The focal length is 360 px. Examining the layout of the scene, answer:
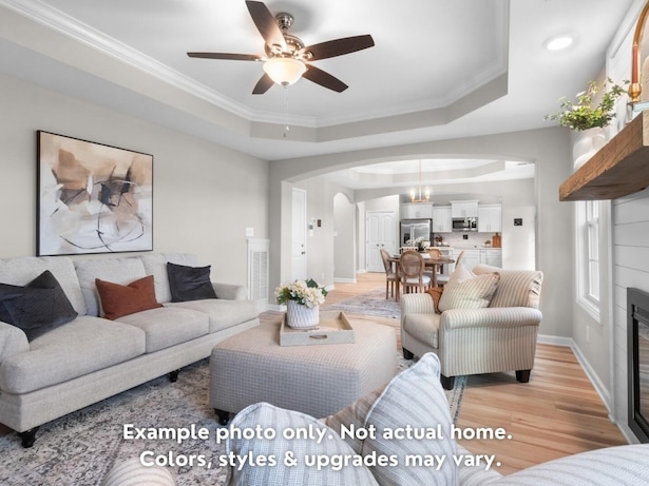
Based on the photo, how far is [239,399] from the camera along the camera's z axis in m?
2.17

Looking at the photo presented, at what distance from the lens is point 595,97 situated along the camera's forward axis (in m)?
2.93

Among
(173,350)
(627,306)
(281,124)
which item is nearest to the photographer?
(627,306)

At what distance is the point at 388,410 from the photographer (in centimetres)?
68

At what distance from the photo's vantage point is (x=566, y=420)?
2.33 m

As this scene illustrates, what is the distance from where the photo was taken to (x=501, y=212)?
8631 millimetres

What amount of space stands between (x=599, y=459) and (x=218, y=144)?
5.00 meters

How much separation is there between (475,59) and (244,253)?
3.81 metres

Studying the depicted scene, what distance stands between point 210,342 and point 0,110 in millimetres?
2470

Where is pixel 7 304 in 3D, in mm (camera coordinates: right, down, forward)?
(-2013, 389, 2262)

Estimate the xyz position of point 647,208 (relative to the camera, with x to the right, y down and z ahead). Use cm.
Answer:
(158, -17, 177)

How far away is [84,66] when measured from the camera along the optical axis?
8.96 feet

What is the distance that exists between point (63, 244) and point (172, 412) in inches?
73.1

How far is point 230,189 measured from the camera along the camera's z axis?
5.09 m

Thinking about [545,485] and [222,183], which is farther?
[222,183]

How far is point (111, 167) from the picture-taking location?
138 inches

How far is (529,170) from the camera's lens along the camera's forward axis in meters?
7.25

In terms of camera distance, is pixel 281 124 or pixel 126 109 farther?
pixel 281 124

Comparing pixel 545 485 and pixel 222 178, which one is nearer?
pixel 545 485

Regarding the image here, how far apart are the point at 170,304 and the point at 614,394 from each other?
356 centimetres

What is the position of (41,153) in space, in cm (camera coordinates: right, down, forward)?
(-234, -74, 295)

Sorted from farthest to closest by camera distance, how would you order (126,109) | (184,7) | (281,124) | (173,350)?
(281,124), (126,109), (173,350), (184,7)

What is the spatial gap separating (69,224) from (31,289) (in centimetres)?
94
